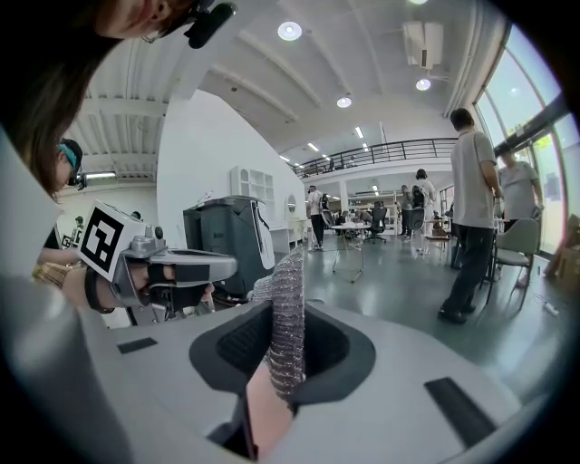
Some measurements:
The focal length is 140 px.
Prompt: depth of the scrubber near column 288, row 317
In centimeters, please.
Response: Roughly 7.7 cm

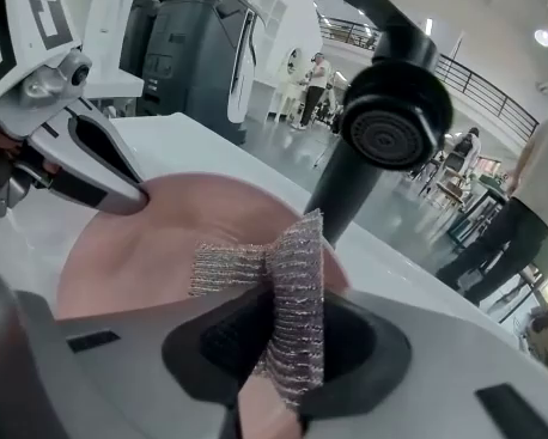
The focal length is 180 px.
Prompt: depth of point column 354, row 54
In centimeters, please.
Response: Roughly 351.5 cm

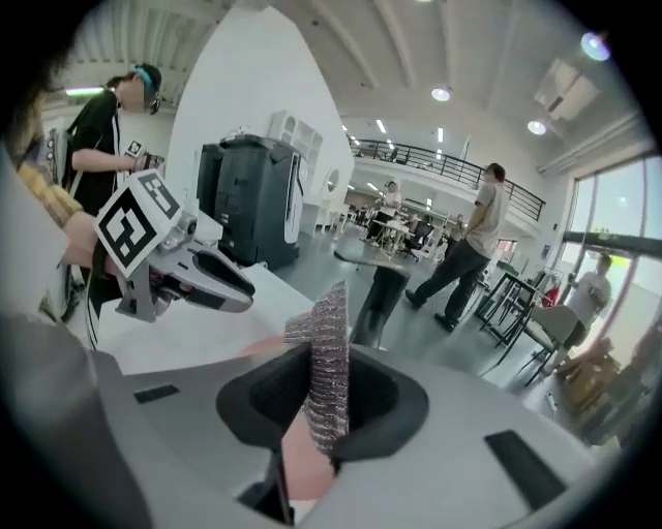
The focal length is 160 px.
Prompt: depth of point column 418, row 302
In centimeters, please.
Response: Roughly 153.6 cm

